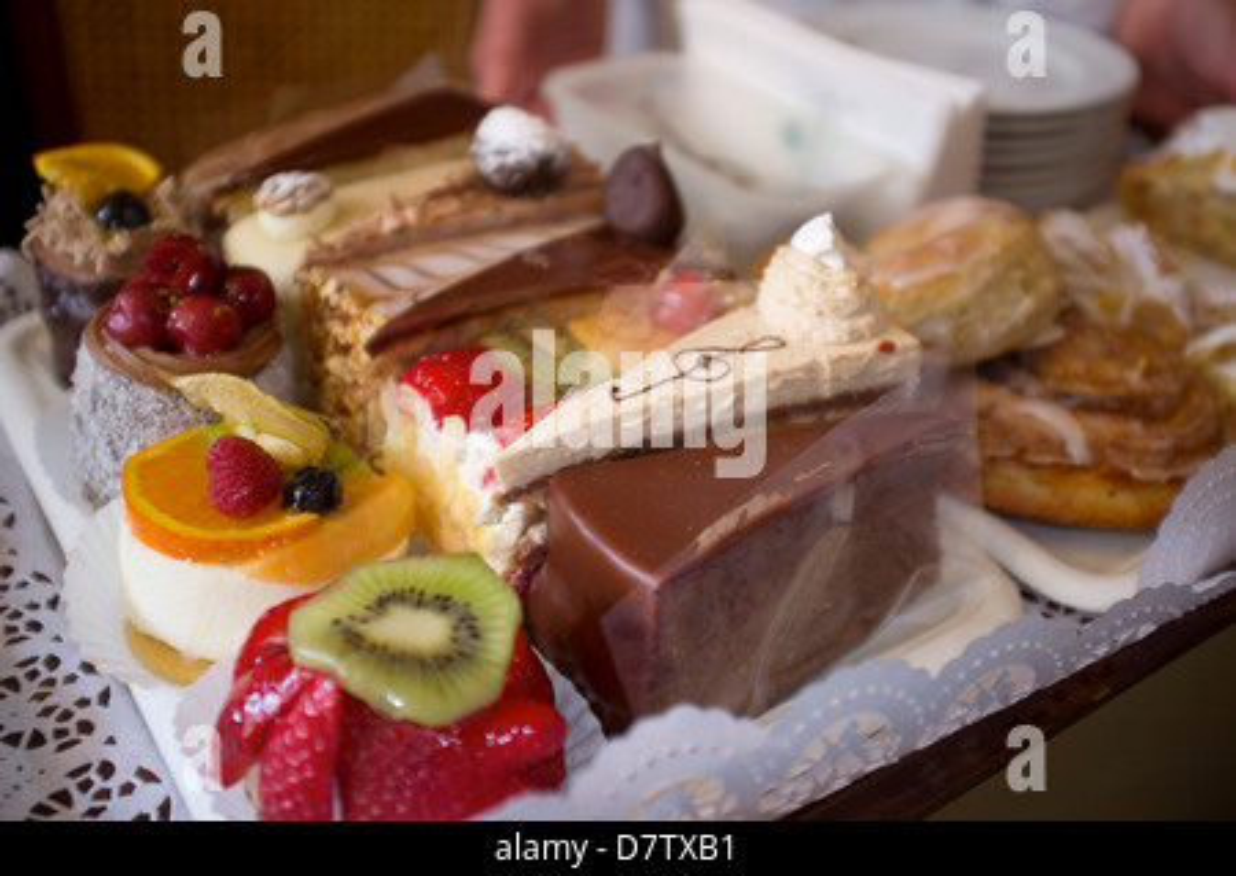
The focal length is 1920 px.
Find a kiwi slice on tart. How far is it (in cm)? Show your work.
Pixel: (413, 635)
Edge pixels: (289, 632), (515, 638)
Size in pixels = √((515 − 289)² + (638 − 632)²) = 226 px
Actual size ≈ 4.5 cm
Depth = focal length × actual size / size in pixels = 1920 × 4.5 / 226 = 38.2 cm
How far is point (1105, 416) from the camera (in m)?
0.505
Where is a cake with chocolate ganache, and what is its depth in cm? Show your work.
Pixel: (737, 498)
Edge pixels: (578, 679), (896, 328)
Size in pixels = √((896 − 578)² + (679 − 328)²) = 474 px
Actual size ≈ 10.8 cm
Depth = focal length × actual size / size in pixels = 1920 × 10.8 / 474 = 43.7 cm
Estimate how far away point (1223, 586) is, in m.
0.440
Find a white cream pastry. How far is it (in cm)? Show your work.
Pixel: (737, 369)
Edge pixels: (495, 468), (880, 303)
Size in pixels = √((880 − 495)² + (468 − 303)²) = 419 px
Actual size ≈ 9.9 cm
Depth = focal length × actual size / size in pixels = 1920 × 9.9 / 419 = 45.4 cm
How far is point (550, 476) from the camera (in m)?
0.437
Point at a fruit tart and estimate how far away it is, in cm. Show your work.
Pixel: (391, 698)
Edge pixels: (218, 726), (547, 676)
Size in pixels = √((547 − 218)² + (726 − 676)²) = 333 px
Actual size ≈ 6.6 cm
Depth = focal length × actual size / size in pixels = 1920 × 6.6 / 333 = 38.1 cm
